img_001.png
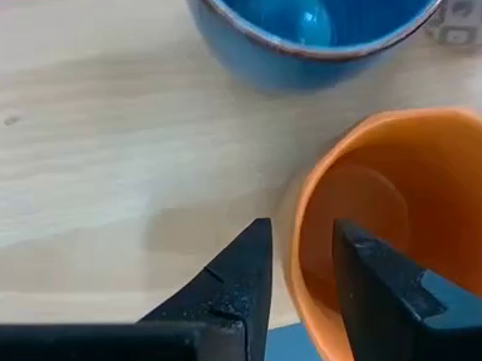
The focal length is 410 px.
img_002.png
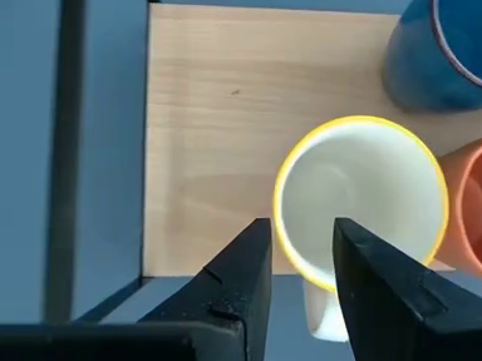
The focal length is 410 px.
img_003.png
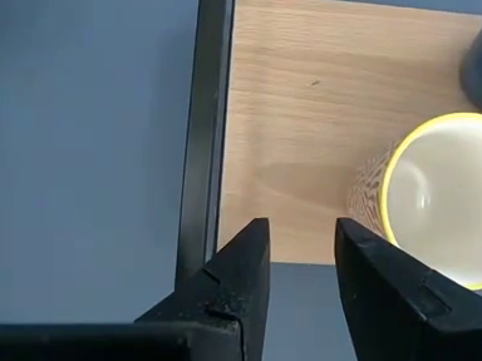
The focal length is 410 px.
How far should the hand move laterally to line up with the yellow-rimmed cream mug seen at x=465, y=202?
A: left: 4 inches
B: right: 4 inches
B

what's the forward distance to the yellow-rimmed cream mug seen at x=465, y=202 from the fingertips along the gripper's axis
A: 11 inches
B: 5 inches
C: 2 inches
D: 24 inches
B

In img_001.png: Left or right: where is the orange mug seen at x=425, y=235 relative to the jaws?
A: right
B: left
A

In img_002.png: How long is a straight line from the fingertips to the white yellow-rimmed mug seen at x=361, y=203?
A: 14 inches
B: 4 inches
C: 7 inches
C

